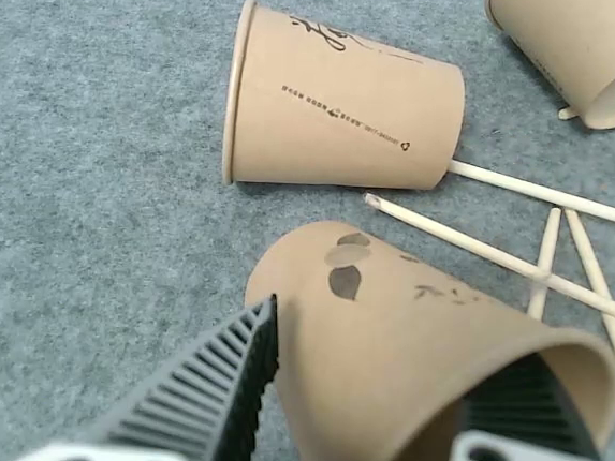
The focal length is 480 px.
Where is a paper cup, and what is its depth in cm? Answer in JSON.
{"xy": [331, 106], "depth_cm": 17.4}
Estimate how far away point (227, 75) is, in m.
0.262
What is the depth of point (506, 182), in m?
0.225
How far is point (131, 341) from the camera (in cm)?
18.5
